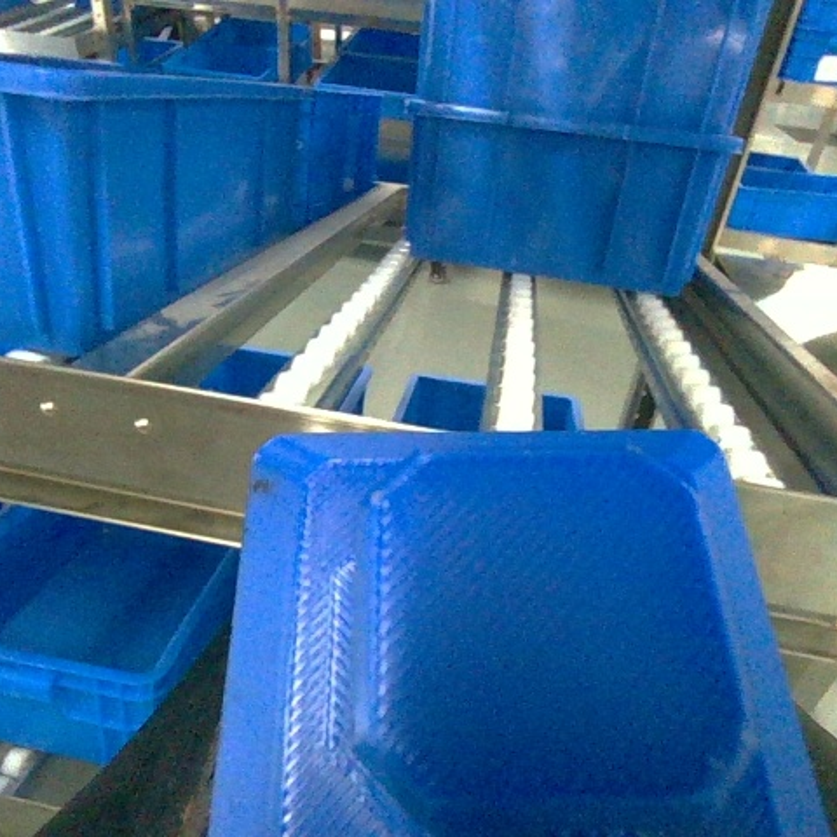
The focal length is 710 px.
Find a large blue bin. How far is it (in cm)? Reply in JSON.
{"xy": [574, 147], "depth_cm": 72.9}
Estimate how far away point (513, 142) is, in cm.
73.8
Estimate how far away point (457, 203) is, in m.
0.781
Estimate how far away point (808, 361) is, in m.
0.551
